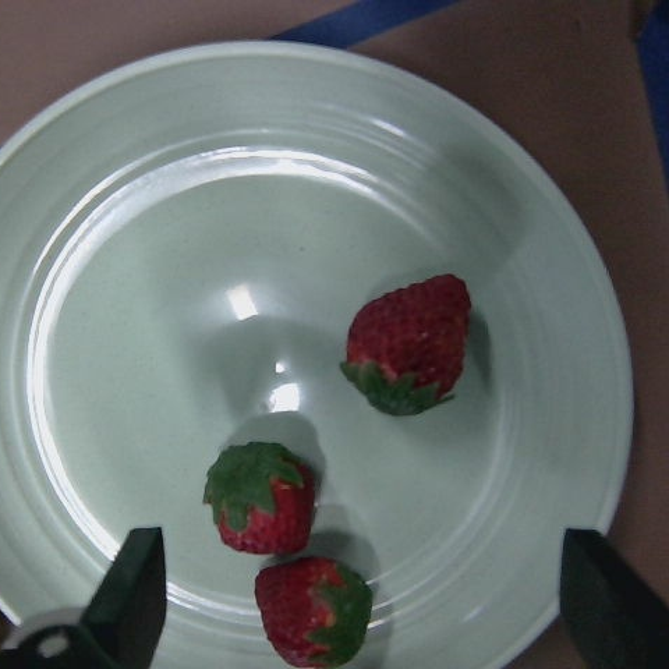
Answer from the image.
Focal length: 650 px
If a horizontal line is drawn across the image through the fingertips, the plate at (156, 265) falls above it.
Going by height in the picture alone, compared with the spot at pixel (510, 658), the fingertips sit higher.
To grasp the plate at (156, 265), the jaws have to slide left.
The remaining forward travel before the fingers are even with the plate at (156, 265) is 4.0 centimeters.
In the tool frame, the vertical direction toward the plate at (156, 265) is up.
